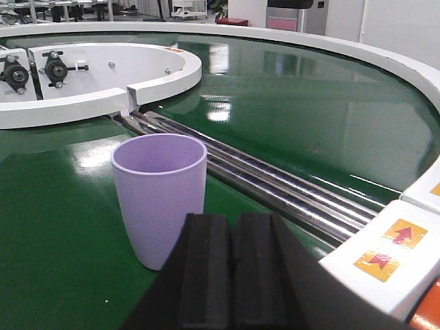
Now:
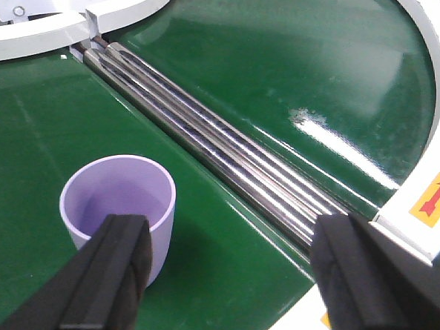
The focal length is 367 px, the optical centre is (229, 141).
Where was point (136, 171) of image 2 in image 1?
[171, 151]
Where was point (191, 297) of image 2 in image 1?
hidden
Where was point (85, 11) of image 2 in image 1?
[126, 88]
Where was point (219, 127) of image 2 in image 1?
[242, 158]
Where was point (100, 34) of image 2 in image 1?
[138, 107]
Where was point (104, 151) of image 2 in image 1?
hidden
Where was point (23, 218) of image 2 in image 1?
[68, 222]
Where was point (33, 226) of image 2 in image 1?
[76, 227]
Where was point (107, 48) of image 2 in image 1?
[143, 116]
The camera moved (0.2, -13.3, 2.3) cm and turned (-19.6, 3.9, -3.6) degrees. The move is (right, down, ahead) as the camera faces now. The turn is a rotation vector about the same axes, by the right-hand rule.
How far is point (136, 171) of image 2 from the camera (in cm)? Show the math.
In image 1: (171, 151)
Lens distortion: small
Without the rotation = (171, 151) rotated by (19.6, -3.9, 3.6) degrees = (145, 16)
Disparity in y = 16 - 171 = -155 px
Pixels from centre = 16 - 141 = -125 px
Depth = (focal length * move down - pixels from centre * move ahead) / disparity = (367 * (-13.3) - (-125) * 2.3) / (-155) = (-4881.1 - (-287.5)) / (-155) = -4593.6 / (-155) = 29.6 cm
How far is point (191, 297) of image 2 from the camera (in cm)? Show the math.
In image 1: hidden, so can't triangulate
Estimated depth: about 31.6 cm
